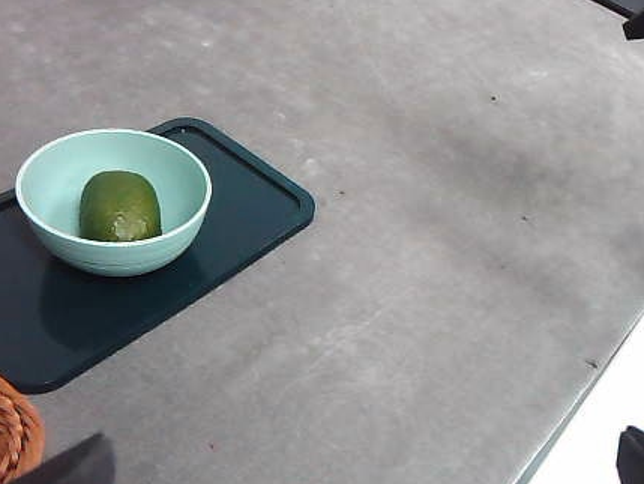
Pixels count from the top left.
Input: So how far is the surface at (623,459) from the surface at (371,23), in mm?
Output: 779 mm
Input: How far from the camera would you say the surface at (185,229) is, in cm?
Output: 46.3 cm
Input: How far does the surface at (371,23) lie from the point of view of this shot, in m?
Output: 0.833 m
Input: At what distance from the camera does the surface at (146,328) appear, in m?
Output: 0.457 m
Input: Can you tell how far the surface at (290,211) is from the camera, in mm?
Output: 562 mm
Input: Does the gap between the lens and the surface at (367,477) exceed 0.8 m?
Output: no
